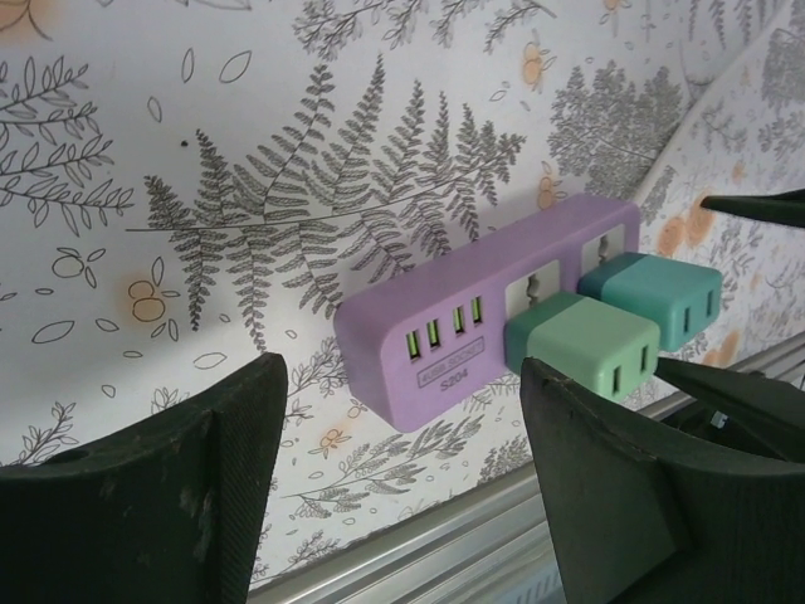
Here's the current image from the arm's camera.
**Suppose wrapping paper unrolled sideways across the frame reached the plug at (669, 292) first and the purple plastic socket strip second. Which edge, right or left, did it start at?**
right

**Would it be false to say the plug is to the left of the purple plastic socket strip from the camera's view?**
yes

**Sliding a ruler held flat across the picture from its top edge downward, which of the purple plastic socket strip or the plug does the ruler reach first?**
the plug

